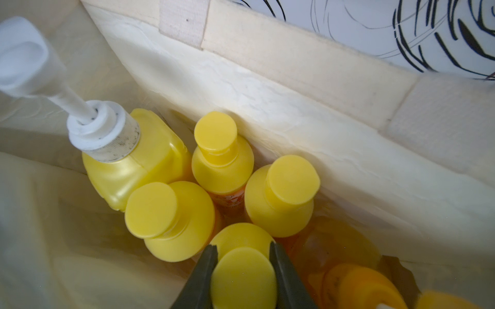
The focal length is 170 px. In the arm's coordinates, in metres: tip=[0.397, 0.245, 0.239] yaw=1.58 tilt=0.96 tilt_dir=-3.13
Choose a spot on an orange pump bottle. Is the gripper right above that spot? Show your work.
Orange pump bottle: at (355, 283)
Where the gripper would land: (243, 252)
Error right in the picture: about 0.057 m
Error up in the picture: about -0.013 m
Picture right, in the arm's axes = (cos(yaw), sin(yaw)) = (cos(1.58), sin(1.58)) = (-0.009, 1.000)
Picture up, in the arm's axes = (-sin(yaw), cos(yaw)) = (-1.000, -0.009)
Move = error right * picture right + error up * picture up = 0.057 * (-0.009, 1.000) + (-0.013) * (-1.000, -0.009) = (0.012, 0.057) m
New position = tip + move = (0.397, 0.245) + (0.012, 0.057) = (0.409, 0.302) m
Length of the move = sqrt(0.012^2 + 0.057^2) = 0.058 m
Lined up (within 0.02 m)? 0.058 >= 0.02, so no
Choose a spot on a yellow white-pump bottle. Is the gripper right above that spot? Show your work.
Yellow white-pump bottle: at (139, 160)
Where the gripper would land: (243, 252)
Error right in the picture: about -0.075 m
Error up in the picture: about 0.054 m
Picture right, in the arm's axes = (cos(yaw), sin(yaw)) = (cos(1.58), sin(1.58)) = (-0.009, 1.000)
Picture up, in the arm's axes = (-sin(yaw), cos(yaw)) = (-1.000, -0.009)
Move = error right * picture right + error up * picture up = -0.075 * (-0.009, 1.000) + 0.054 * (-1.000, -0.009) = (-0.053, -0.075) m
New position = tip + move = (0.397, 0.245) + (-0.053, -0.075) = (0.344, 0.170) m
Length of the move = sqrt((-0.053)^2 + (-0.075)^2) = 0.092 m
Lined up (within 0.02 m)? 0.092 >= 0.02, so no
